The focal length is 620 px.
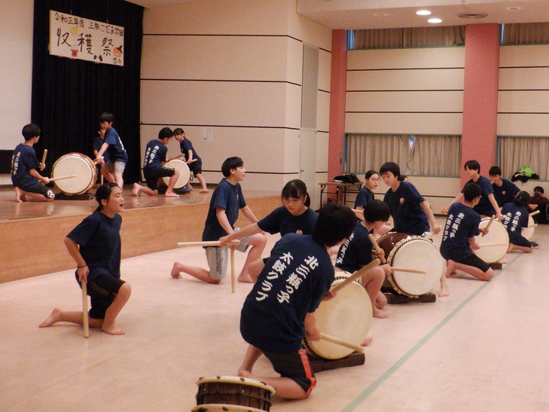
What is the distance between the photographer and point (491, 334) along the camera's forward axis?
4305 mm

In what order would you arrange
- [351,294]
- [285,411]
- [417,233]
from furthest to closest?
[417,233]
[351,294]
[285,411]

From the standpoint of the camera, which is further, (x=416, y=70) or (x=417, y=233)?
(x=416, y=70)

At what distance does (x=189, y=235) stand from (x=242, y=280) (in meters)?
2.35

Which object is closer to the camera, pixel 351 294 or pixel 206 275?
pixel 351 294

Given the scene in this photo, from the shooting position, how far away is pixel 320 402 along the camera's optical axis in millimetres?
3061

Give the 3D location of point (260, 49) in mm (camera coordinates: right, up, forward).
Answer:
(-241, 2786, 10969)

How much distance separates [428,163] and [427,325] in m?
8.40

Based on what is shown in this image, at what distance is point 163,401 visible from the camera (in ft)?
9.89

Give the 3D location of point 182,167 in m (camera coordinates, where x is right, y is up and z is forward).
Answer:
(-1.43, 0.60, 9.62)

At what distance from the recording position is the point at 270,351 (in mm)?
2891

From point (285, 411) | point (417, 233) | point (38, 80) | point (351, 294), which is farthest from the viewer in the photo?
point (38, 80)

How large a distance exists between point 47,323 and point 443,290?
336cm

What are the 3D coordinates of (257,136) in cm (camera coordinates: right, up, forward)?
(-31, 125, 1116)

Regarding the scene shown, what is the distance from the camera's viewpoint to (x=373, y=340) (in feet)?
13.6

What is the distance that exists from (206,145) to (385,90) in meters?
3.92

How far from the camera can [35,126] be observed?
7266 millimetres

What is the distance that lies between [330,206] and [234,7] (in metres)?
8.92

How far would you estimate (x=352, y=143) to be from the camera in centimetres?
1308

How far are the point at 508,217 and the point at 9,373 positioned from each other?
6.63 m

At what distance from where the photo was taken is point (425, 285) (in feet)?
16.9

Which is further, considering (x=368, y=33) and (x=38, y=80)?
(x=368, y=33)

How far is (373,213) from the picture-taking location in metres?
4.40
